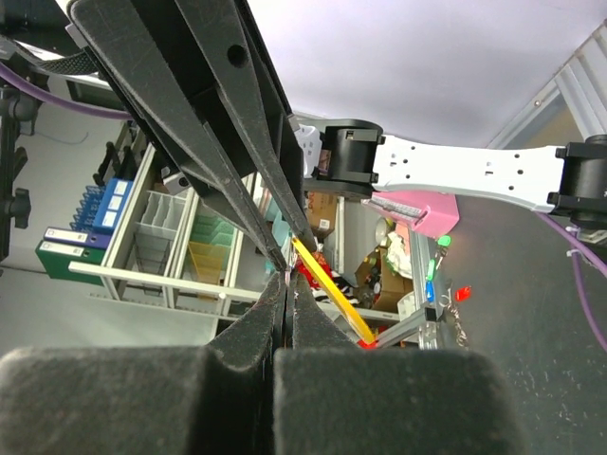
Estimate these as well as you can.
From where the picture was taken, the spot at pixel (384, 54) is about 0.6 m away.
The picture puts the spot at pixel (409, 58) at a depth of 0.6 m.
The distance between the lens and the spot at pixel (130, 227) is 2.1 m.
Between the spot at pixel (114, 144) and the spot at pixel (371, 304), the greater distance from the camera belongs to the spot at pixel (114, 144).
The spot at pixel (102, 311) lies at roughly 2.3 m from the camera.
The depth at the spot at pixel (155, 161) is 2.3 m.
